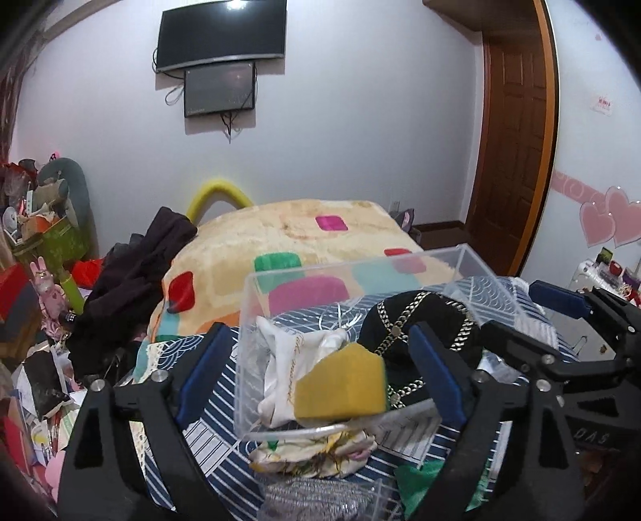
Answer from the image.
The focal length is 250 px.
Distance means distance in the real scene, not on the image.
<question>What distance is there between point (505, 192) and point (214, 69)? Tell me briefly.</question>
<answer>The distance is about 2.24 meters.</answer>
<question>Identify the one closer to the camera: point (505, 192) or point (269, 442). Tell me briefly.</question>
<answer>Point (269, 442) is the nearer one.</answer>
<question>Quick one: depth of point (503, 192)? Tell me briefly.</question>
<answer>Roughly 1.60 meters from the viewpoint.</answer>
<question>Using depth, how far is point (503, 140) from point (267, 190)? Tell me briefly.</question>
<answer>Looks like 1.93 meters.</answer>
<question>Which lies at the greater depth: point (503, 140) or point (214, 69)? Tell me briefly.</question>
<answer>Point (503, 140) sits farther back.</answer>
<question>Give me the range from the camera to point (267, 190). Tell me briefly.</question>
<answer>It's roughly 1.47 meters from the lens.</answer>
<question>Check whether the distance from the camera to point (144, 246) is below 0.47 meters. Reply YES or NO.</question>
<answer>NO.</answer>
